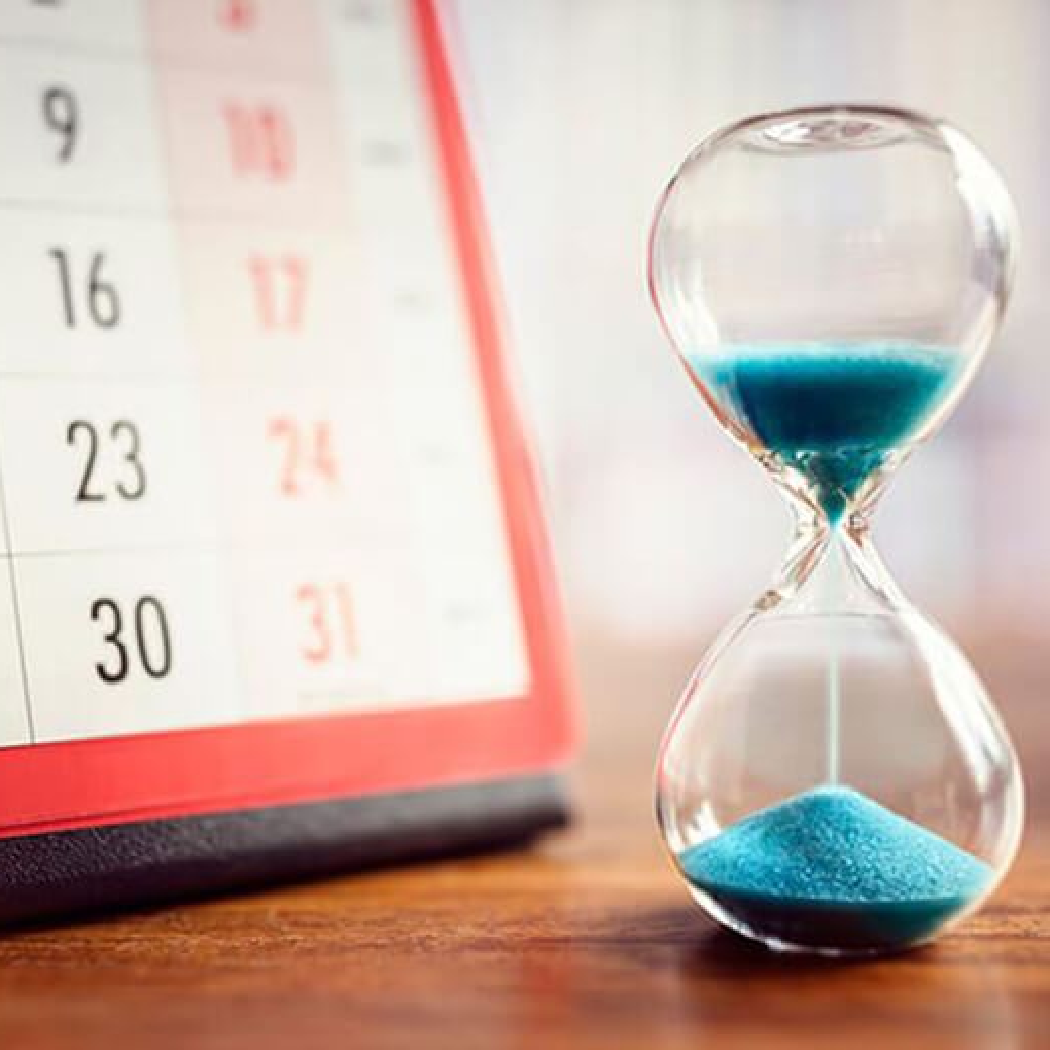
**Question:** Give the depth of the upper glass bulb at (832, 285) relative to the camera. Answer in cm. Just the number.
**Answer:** 31.5

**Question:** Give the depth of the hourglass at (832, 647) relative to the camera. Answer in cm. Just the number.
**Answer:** 31.7

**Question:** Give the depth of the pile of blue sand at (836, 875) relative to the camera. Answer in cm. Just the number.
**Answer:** 30.5

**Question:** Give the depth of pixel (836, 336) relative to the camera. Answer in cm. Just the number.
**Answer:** 30.4

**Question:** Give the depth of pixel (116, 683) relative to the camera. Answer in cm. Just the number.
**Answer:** 33.3

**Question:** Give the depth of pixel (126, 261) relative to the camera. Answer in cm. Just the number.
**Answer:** 34.6

